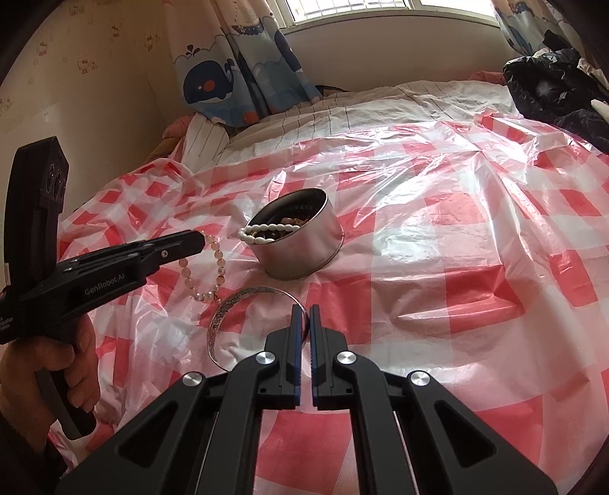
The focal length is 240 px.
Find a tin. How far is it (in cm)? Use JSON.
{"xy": [297, 239], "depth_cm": 20.8}
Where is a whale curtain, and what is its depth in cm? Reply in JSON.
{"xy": [213, 83], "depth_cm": 74.7}
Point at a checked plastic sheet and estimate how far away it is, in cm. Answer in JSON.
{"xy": [456, 248], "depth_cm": 16.6}
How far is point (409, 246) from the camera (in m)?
0.187
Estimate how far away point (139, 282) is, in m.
0.096
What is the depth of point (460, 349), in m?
0.115
